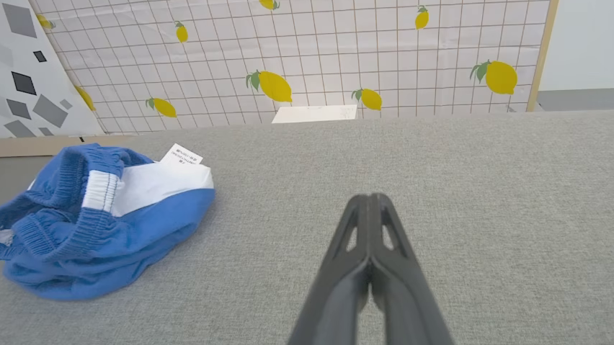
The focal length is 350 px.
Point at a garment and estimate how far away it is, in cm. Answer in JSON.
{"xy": [112, 206], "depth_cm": 24.4}
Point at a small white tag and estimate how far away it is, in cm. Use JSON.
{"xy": [179, 155], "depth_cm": 30.9}
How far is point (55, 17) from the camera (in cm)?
87.6
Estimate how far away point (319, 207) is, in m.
0.312
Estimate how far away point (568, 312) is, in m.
0.215
